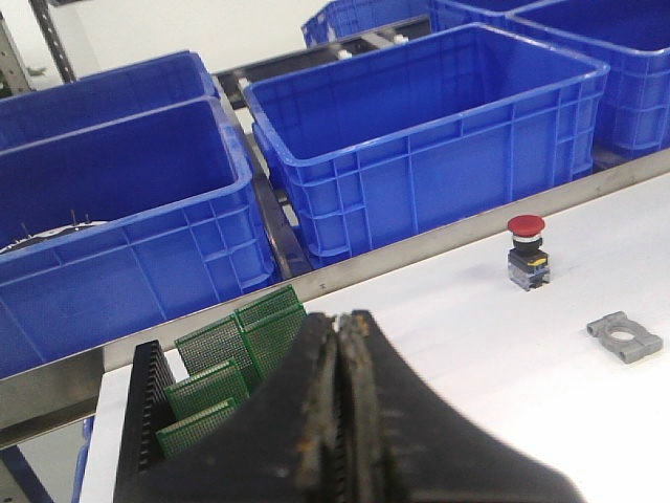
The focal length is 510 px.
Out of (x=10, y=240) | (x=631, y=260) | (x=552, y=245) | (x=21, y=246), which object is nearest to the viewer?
(x=631, y=260)

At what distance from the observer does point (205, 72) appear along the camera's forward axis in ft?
3.087

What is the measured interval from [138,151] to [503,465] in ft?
2.717

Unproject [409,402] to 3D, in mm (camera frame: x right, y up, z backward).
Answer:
(11, -27, -79)

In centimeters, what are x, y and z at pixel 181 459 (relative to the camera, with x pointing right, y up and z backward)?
(-1.8, -2.7, -6.2)

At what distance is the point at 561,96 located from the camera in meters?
0.638

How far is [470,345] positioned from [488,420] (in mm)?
95

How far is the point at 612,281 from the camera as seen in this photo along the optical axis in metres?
0.557

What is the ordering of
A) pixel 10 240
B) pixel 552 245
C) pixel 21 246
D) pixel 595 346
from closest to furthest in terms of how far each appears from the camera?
pixel 595 346 → pixel 552 245 → pixel 21 246 → pixel 10 240

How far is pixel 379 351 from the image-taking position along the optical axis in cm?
10.0

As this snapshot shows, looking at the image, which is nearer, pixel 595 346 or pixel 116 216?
pixel 595 346

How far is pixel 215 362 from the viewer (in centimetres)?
47.8

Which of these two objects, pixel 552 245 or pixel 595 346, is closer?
pixel 595 346

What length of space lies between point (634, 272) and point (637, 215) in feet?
0.439

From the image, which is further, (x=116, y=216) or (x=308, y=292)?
(x=116, y=216)

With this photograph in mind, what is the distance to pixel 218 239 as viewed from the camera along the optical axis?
58.4 centimetres

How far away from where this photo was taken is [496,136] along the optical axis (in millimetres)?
638

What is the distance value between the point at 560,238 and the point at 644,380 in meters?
0.249

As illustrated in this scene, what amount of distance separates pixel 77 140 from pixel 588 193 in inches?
29.36

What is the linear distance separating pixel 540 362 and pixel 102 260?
454 millimetres

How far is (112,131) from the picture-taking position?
0.783 meters

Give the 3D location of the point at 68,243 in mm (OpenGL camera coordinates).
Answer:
(-271, -16, -525)

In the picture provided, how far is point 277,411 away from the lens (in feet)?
0.251
